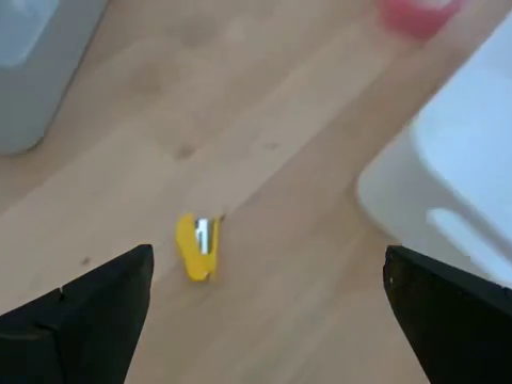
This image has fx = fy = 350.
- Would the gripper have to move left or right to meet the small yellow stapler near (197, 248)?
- Measured against the claw, the small yellow stapler near (197, 248) lies left.
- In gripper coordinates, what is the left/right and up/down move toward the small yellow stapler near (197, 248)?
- The sideways and vertical offset from the gripper's axis to the small yellow stapler near (197, 248) is 3.1 cm left and 4.0 cm down.
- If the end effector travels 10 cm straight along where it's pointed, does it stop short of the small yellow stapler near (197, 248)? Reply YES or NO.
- NO
